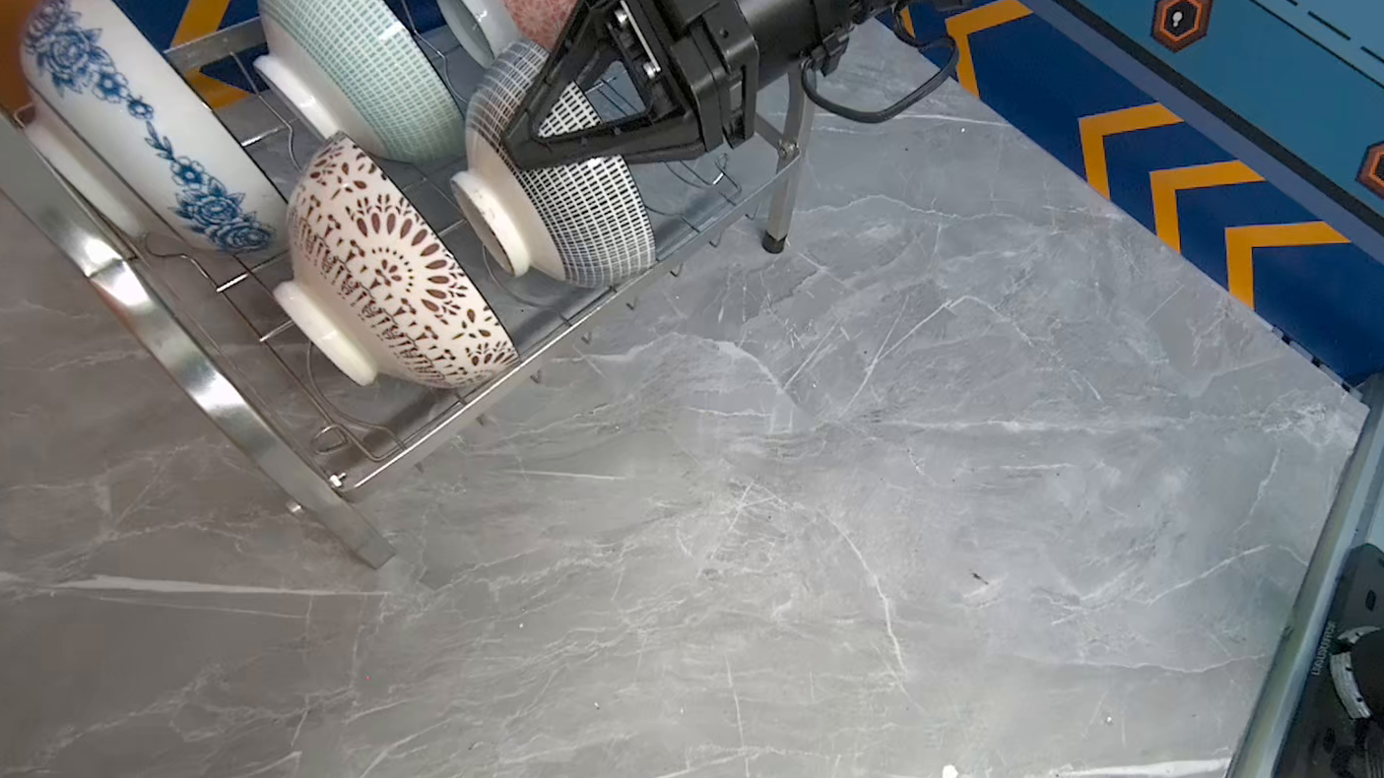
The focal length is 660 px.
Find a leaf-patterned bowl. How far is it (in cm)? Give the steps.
Location: (380, 295)
Endpoints: (315, 344), (437, 238)
Size in pixels = sqrt((437 - 315)**2 + (344 - 238)**2) = 162 px
Physical size ~ 6.7 cm
Distance from the camera = focal length * physical size / size in pixels = 660 * 6.7 / 162 = 27.3 cm
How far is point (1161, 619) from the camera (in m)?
0.409
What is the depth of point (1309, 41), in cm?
50.6
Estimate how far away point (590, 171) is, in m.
0.286
